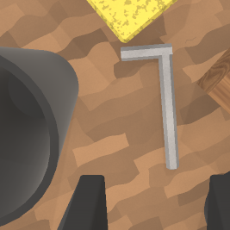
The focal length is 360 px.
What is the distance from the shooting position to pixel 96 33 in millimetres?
224

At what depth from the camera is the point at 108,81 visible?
0.231 metres

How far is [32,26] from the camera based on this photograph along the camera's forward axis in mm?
225

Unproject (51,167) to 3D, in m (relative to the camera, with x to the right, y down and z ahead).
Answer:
(-0.021, 0.018, 0.126)

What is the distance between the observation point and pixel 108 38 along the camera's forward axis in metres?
0.224

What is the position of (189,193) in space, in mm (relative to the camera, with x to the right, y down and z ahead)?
(51, 54, 247)

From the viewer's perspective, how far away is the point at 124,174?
0.246 metres

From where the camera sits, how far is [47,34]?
0.226 m

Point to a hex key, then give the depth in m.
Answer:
(166, 93), 0.223 m

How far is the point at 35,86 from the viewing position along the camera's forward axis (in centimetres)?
12.0

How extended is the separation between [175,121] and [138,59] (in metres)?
0.045

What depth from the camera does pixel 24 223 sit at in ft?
0.845
